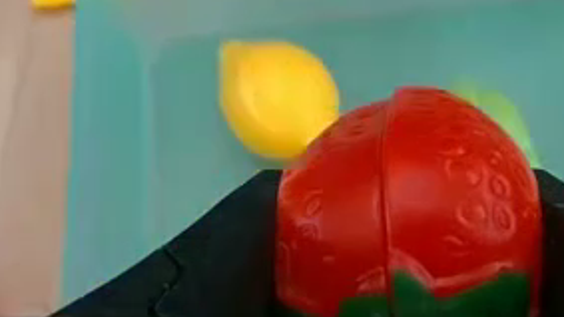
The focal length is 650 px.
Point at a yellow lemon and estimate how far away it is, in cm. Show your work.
Position in the image: (280, 92)
Endpoints: (220, 100), (337, 100)
Size in the image = 337 − 220 = 117 px
True size ≈ 4.4 cm
Distance from the camera = focal length × true size ÷ size in the image = 650 × 4.4 ÷ 117 = 24.4 cm
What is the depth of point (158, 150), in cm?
26.4
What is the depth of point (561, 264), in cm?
8.4
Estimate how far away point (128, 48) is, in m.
0.261
